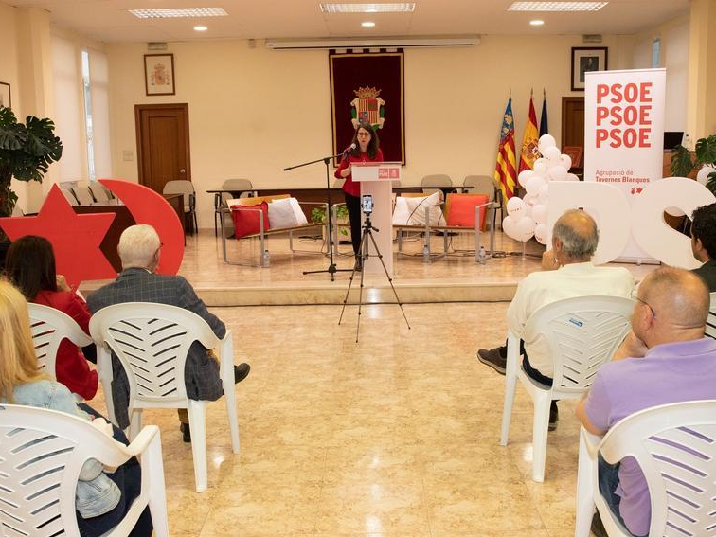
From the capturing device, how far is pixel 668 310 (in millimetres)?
1939

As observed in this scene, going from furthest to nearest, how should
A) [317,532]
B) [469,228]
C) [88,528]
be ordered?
[469,228] → [317,532] → [88,528]

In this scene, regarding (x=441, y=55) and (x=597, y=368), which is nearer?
(x=597, y=368)

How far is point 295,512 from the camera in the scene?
121 inches

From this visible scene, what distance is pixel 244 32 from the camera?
1171 centimetres

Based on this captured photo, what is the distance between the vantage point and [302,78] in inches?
497

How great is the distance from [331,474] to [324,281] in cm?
408

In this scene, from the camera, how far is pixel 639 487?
194cm

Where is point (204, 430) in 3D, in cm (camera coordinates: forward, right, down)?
(327, -65, 68)

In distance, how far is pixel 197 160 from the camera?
12856 millimetres

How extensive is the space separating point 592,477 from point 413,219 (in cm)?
682

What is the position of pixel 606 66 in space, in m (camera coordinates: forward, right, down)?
(12.65, 4.07, -3.30)

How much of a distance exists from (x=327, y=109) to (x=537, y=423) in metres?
10.1

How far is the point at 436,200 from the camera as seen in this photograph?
900cm

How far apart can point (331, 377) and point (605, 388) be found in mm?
3039

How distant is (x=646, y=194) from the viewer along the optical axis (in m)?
5.95

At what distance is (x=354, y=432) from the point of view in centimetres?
393

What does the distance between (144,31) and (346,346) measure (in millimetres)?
7701

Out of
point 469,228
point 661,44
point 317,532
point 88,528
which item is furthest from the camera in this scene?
point 661,44

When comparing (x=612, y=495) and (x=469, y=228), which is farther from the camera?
(x=469, y=228)

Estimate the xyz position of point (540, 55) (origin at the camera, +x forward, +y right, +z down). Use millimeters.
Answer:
(12546, 2960, -3458)

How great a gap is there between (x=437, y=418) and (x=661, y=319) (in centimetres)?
228

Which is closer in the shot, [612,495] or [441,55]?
[612,495]
